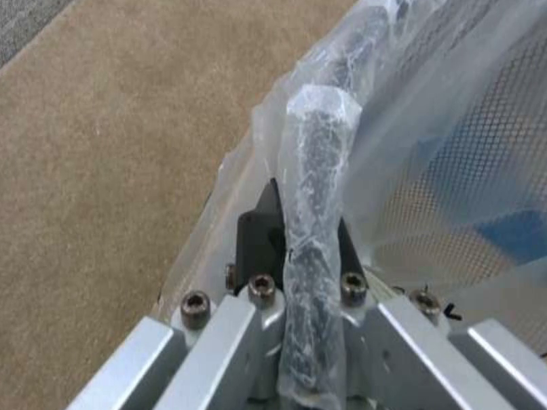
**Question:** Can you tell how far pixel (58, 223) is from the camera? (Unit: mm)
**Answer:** The camera is 374 mm from pixel (58, 223).

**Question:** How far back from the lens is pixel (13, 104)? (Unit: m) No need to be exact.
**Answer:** 0.42 m or so.

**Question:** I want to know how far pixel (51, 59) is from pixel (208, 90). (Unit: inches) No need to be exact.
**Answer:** Around 9 in, point to point.

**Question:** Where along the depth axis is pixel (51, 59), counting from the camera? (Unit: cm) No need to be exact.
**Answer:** It's 46 cm away.

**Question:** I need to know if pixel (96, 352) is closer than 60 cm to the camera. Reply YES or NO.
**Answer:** YES

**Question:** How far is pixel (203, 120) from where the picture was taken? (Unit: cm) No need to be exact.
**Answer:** Pixel (203, 120) sits about 51 cm away.

